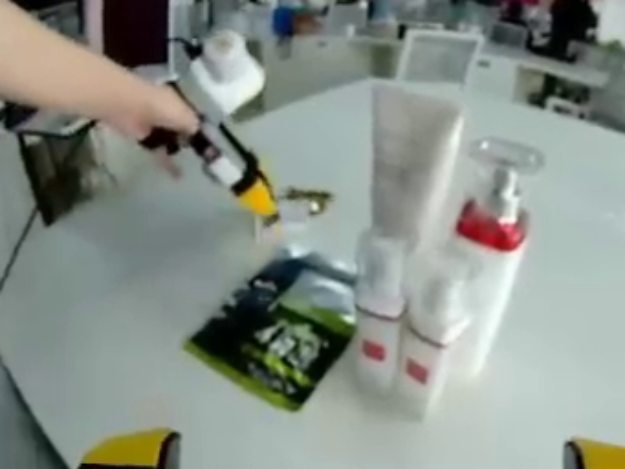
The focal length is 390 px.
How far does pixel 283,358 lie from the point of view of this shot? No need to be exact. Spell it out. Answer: twenty-eight centimetres
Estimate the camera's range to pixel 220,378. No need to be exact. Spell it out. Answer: twenty-seven centimetres
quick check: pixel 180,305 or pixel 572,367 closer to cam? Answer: pixel 572,367
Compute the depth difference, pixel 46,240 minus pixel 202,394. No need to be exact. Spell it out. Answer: twenty-one centimetres
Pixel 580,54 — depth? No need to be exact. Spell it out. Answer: two hundred fifty centimetres
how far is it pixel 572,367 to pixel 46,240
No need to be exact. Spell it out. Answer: sixty-three centimetres
